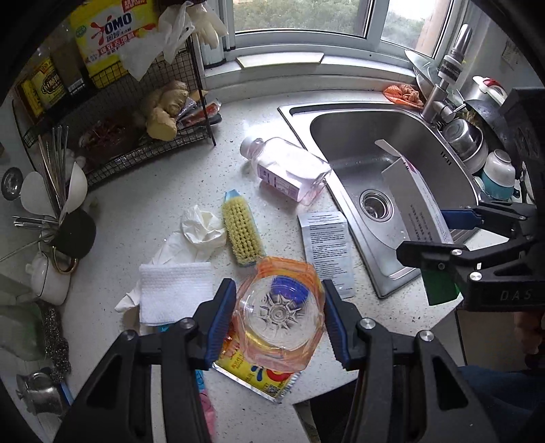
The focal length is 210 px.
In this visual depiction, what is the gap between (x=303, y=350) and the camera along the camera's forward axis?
0.092 meters

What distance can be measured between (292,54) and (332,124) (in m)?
0.211

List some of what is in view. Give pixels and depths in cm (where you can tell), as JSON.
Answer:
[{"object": "orange-wrapped clear bottle", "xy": [280, 318]}, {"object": "speckled counter", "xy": [143, 211], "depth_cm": 28.1}, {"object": "white box", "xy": [413, 201]}, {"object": "steel sink", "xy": [358, 153], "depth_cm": 54.7}]

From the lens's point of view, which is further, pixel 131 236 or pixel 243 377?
pixel 131 236

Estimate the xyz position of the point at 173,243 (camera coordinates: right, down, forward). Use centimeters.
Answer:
(-13.9, 2.1, 25.8)

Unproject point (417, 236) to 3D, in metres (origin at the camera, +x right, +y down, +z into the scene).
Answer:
(0.132, 0.008, 0.160)

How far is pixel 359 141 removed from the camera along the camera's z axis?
50.4cm

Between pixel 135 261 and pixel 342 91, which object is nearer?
pixel 135 261

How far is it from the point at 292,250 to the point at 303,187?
82 millimetres

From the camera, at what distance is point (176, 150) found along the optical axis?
0.336 metres

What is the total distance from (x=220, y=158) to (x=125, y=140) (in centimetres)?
18.5

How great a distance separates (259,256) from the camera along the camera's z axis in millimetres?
239

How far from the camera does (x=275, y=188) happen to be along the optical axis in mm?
303

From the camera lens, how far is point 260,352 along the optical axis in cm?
9.1

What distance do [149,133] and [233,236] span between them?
0.684ft

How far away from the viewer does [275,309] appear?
9.8cm

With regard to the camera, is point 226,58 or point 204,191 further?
point 226,58

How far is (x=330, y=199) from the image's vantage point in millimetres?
298
